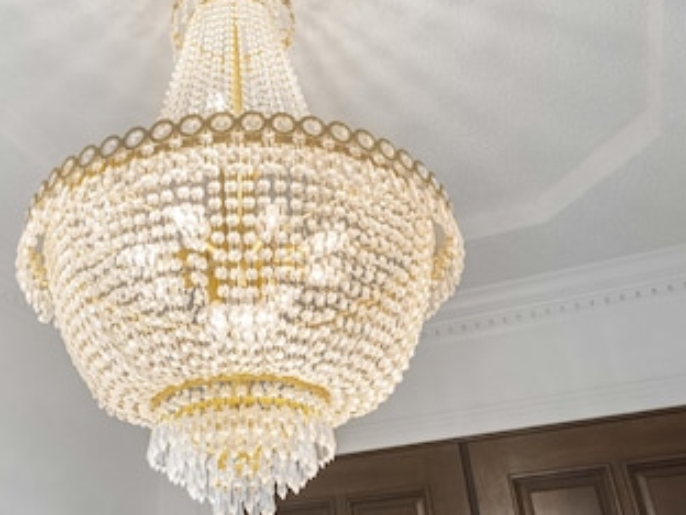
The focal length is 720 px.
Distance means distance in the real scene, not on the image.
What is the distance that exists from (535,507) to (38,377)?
4.98ft

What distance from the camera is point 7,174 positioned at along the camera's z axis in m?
1.76

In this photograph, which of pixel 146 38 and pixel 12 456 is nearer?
pixel 146 38

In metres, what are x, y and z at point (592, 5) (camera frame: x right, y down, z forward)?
(0.49, -0.51, 1.49)

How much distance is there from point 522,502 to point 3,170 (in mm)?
1722

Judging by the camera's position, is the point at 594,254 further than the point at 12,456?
Yes

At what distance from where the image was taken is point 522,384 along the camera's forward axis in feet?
7.76

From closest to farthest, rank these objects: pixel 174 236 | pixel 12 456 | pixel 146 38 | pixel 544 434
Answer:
pixel 174 236, pixel 146 38, pixel 12 456, pixel 544 434

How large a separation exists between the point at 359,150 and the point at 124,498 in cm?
182

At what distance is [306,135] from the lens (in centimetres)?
93

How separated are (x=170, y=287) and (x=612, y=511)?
5.53ft

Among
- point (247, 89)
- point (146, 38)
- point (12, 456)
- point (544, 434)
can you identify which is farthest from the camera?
point (544, 434)

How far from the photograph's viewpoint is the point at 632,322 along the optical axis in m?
2.35

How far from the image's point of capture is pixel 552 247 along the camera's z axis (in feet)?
7.46

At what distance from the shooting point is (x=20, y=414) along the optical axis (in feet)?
6.57

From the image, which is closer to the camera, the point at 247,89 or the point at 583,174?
the point at 247,89

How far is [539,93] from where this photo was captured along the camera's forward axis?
1.72 metres

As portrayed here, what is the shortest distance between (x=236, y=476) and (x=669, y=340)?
1702mm

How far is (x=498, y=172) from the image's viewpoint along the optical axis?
6.54 ft

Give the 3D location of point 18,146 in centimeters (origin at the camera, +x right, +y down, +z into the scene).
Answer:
(-80, -27, 169)

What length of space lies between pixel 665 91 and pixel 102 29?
4.07 ft

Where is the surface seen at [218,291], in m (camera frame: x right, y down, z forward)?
(-0.16, 0.04, 0.90)

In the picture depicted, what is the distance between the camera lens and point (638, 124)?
1.82 metres
